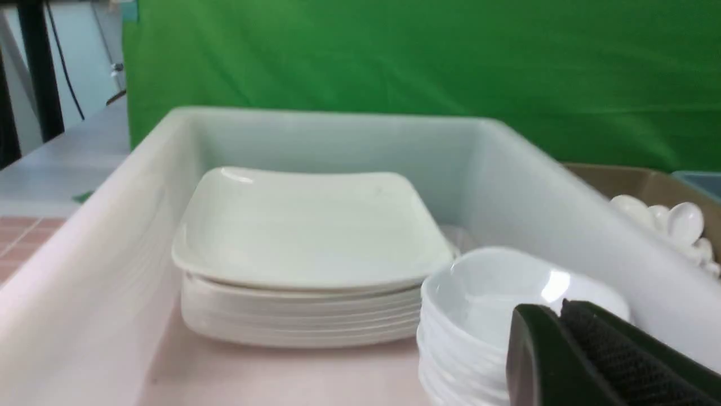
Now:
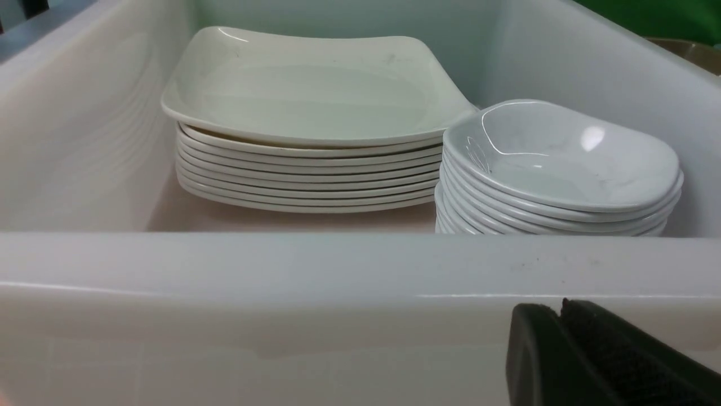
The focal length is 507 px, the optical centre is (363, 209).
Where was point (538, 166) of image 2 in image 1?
[509, 308]
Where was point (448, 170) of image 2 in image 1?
[427, 319]
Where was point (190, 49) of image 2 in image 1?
[198, 191]
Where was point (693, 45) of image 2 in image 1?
[652, 174]
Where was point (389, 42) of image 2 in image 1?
[376, 178]
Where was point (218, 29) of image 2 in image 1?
[224, 171]
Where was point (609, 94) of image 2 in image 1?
[570, 238]
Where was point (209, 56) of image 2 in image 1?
[215, 195]
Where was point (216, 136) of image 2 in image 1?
[220, 283]
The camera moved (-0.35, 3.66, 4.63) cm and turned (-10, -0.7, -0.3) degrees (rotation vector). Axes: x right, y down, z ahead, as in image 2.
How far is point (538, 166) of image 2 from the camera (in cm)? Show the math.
Same point in image 1: (509, 308)
Lens distortion: small
Without the rotation = (509, 308) rotated by (10, 0.7, 0.3) degrees = (513, 219)
Disparity in y = 219 - 166 = 53 px
Pixels from centre = 219 - 209 = 10 px
Depth = (focal length * move down - pixels from centre * move ahead) / disparity = (507 * 3.66 - 10 * 4.63) / 53 = (1855.62 - 46.3) / 53 = 1809.32 / 53 = 34.1 cm
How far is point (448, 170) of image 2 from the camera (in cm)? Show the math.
Same point in image 1: (427, 319)
Lens distortion: small
Without the rotation = (427, 319) rotated by (10, 0.7, 0.3) degrees = (431, 229)
Disparity in y = 229 - 170 = 59 px
Pixels from centre = 229 - 209 = 20 px
Depth = (focal length * move down - pixels from centre * move ahead) / disparity = (507 * 3.66 - 20 * 4.63) / 59 = (1855.62 - 92.6) / 59 = 1763.02 / 59 = 29.9 cm
